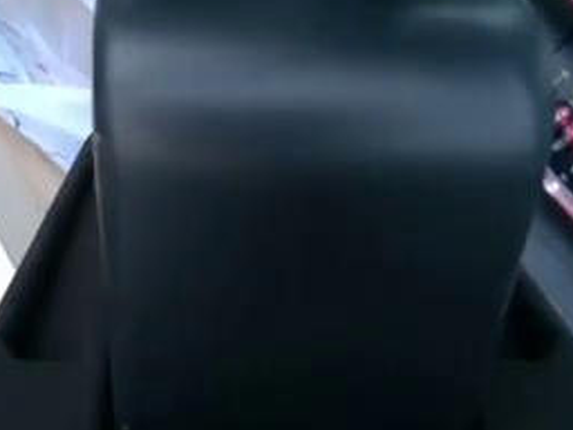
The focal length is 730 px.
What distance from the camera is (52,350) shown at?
8.0cm

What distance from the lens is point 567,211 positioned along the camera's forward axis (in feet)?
7.524

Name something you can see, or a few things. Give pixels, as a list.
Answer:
- black pump bottle (305, 193)

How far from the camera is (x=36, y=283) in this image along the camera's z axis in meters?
0.085

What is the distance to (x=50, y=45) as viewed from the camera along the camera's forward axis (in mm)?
622

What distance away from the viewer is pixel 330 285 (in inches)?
2.44
